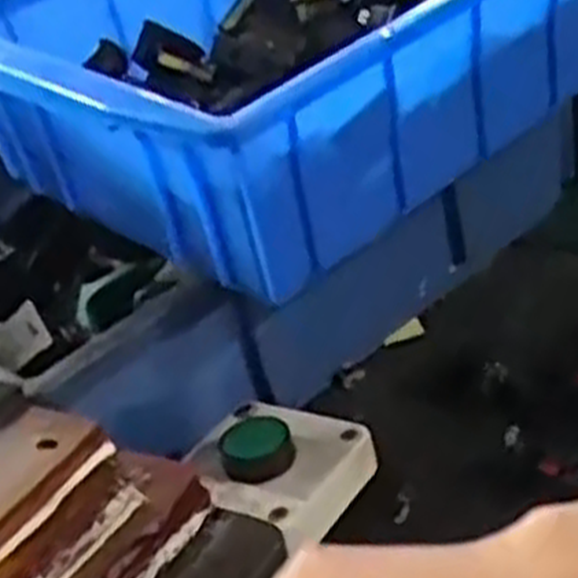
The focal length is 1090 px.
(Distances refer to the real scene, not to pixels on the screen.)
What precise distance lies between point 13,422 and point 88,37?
232mm

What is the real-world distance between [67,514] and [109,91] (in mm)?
163

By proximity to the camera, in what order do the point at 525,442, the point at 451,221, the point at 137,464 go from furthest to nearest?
the point at 451,221 > the point at 525,442 > the point at 137,464

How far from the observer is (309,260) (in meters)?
0.443

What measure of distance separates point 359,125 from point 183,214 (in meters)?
0.079

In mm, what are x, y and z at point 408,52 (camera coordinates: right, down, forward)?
(48, -91, 440)

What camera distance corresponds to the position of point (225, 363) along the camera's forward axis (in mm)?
509

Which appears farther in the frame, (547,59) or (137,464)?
(547,59)

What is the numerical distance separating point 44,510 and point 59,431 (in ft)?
0.096

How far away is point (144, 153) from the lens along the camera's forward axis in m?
0.445

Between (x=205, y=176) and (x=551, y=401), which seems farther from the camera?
(x=551, y=401)

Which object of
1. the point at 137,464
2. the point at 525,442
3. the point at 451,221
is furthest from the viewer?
the point at 451,221

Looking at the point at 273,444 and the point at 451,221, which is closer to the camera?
the point at 273,444

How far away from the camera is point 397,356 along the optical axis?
1.860ft

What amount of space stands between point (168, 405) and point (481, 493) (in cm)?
14.3

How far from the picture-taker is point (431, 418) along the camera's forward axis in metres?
0.508

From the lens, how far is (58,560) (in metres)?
0.359

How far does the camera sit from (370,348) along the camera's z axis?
0.577m

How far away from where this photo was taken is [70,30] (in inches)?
21.50

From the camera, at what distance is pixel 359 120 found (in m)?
0.436

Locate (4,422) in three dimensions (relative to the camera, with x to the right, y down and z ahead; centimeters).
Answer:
(-9.6, 4.6, 38.4)

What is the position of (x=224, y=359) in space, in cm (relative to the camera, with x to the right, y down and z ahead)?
(-2.9, 3.3, 50.7)

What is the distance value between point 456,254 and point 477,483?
0.569ft
